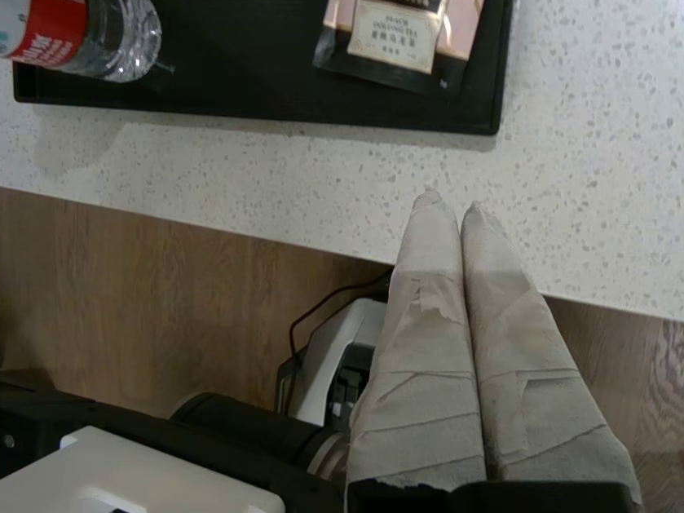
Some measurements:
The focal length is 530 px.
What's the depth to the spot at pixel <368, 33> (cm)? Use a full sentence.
From the lens, the spot at pixel <368, 33> is about 30 cm away.
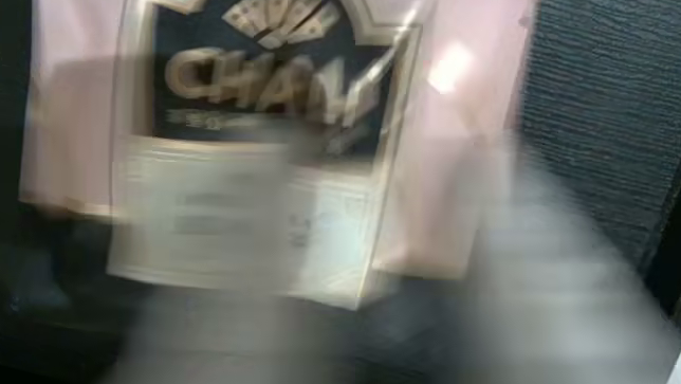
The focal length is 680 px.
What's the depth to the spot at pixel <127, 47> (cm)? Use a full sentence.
From the lens, the spot at pixel <127, 47> is about 12 cm away.
